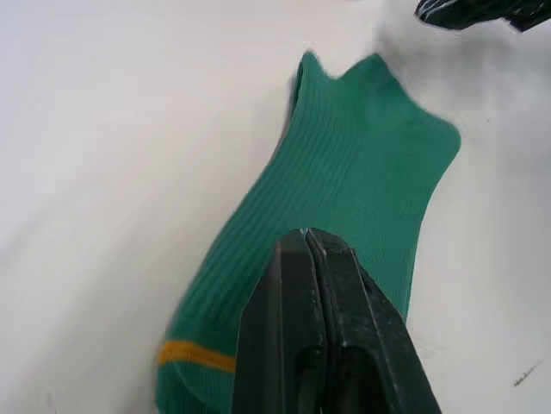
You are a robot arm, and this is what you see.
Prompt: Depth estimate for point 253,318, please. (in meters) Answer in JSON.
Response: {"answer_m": 0.064}

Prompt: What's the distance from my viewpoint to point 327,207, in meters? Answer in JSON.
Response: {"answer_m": 0.128}

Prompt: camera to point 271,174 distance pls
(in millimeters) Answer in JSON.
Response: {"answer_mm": 130}

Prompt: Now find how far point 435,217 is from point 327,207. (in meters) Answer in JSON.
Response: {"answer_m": 0.053}

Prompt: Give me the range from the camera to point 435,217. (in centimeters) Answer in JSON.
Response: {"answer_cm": 14.7}

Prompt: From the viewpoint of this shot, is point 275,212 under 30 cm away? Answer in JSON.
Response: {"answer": true}

